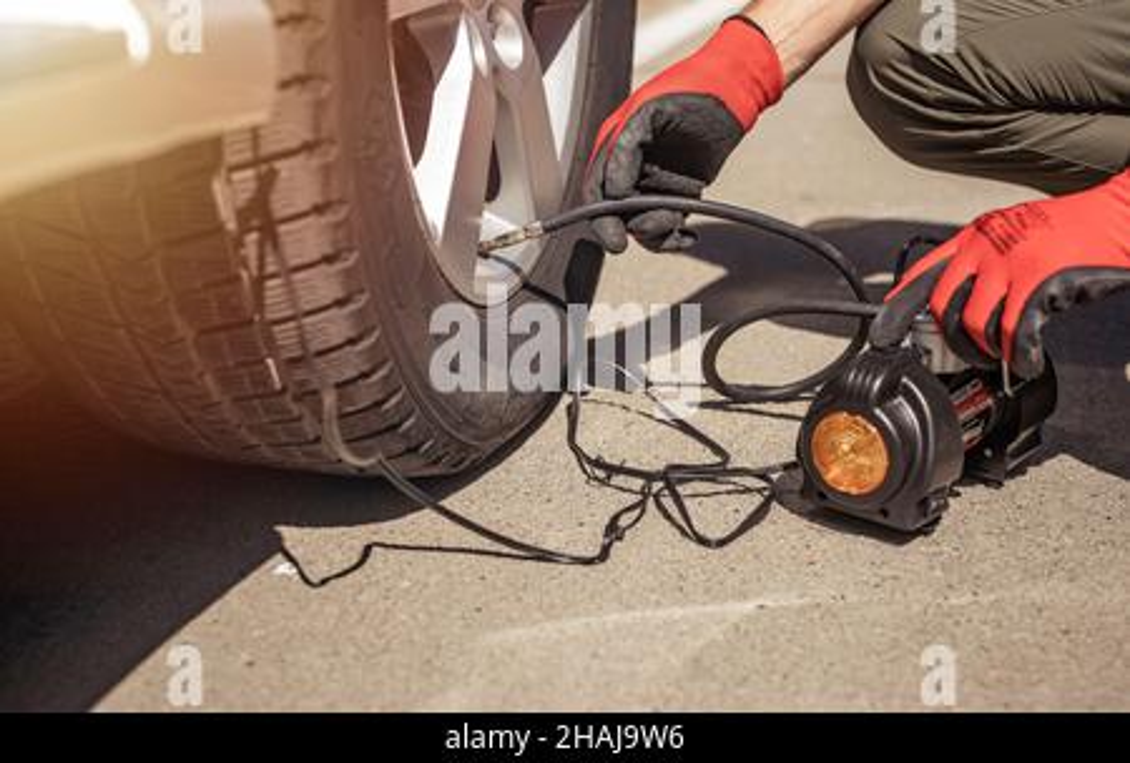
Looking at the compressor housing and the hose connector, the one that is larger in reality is the compressor housing.
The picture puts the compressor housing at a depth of 1.2 m.
